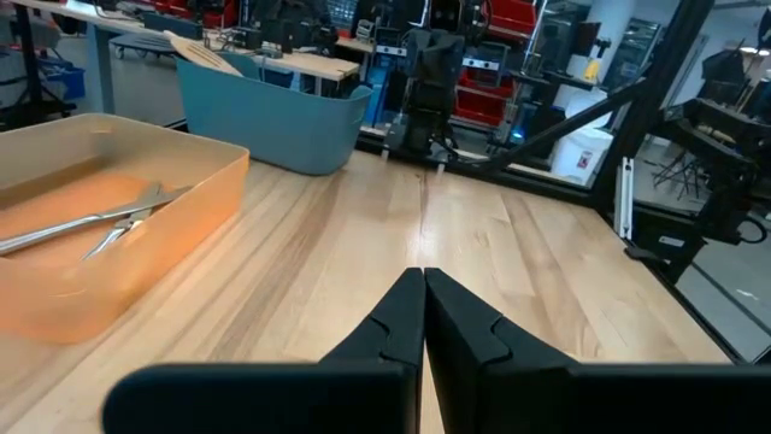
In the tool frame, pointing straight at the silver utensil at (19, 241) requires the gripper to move down.
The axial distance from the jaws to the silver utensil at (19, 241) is 19cm.
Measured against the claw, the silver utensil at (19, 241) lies left.
